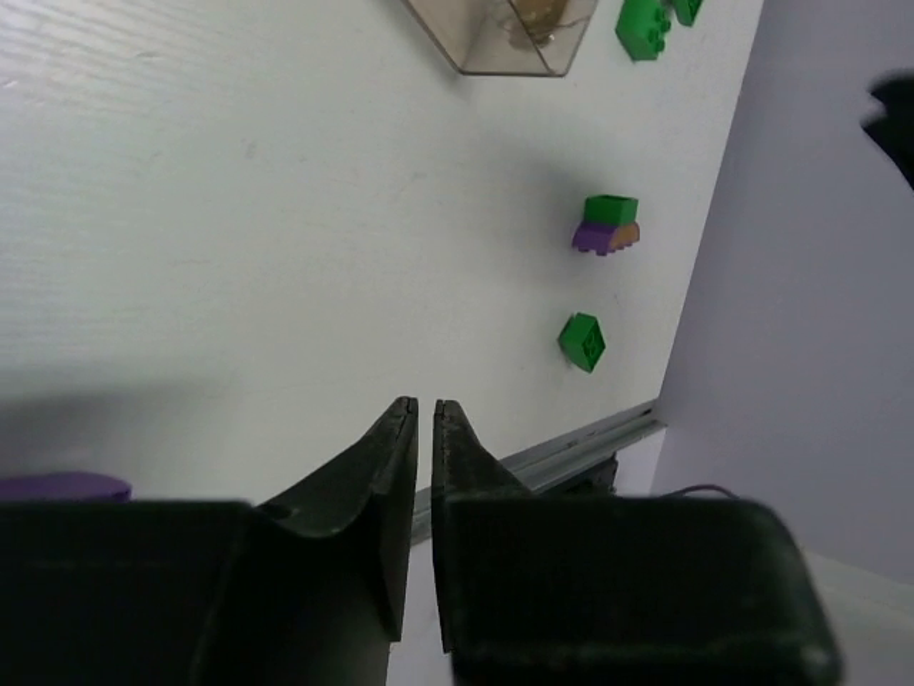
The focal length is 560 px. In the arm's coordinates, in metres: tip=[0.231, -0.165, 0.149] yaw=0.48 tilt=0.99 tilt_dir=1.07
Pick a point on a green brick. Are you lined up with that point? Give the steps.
Green brick: pixel (614, 210)
Where the gripper would land if lowered straight down: (176, 311)
Gap right in the image ≈ 0.343 m
Gap up in the image ≈ 0.001 m
Image right, in the arm's axes = (cos(yaw), sin(yaw)) = (cos(0.48), sin(0.48)) = (0.887, 0.462)
Image up, in the arm's axes = (-sin(yaw), cos(yaw)) = (-0.462, 0.887)
Move = gap right × image right + gap up × image up = 0.343 × (0.887, 0.462) + 0.001 × (-0.462, 0.887) = (0.304, 0.159) m
New position = tip + move = (0.231, -0.165) + (0.304, 0.159) = (0.535, -0.006) m
Distance to move = √(0.304² + 0.159²) = 0.343 m
Lined up (within 0.02 m)? 0.343 ≥ 0.02, so no
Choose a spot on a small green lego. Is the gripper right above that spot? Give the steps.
Small green lego: pixel (581, 343)
Where the gripper would land if lowered straight down: (176, 311)
Gap right in the image ≈ 0.323 m
Gap up in the image ≈ -0.111 m
Image right, in the arm's axes = (cos(yaw), sin(yaw)) = (cos(0.48), sin(0.48)) = (0.887, 0.462)
Image up, in the arm's axes = (-sin(yaw), cos(yaw)) = (-0.462, 0.887)
Move = gap right × image right + gap up × image up = 0.323 × (0.887, 0.462) + (-0.111) × (-0.462, 0.887) = (0.338, 0.051) m
New position = tip + move = (0.231, -0.165) + (0.338, 0.051) = (0.569, -0.114) m
Distance to move = √(0.338² + 0.051²) = 0.342 m
Lined up (within 0.02 m)? 0.342 ≥ 0.02, so no
